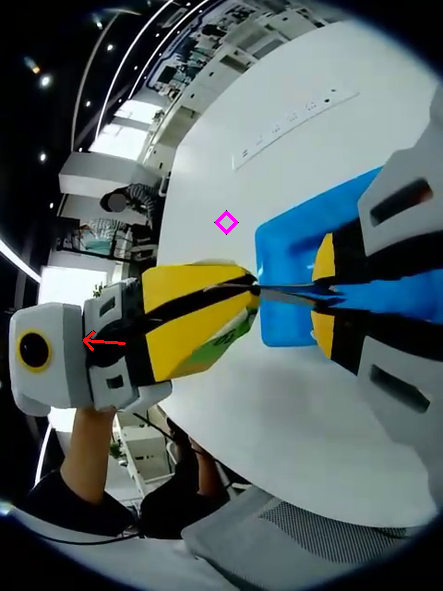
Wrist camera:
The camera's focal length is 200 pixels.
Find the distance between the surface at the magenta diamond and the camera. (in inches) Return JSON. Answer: {"result_in": 13.3}
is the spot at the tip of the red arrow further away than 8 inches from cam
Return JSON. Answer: {"result": false}
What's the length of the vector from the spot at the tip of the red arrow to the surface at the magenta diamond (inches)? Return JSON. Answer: {"result_in": 11.7}
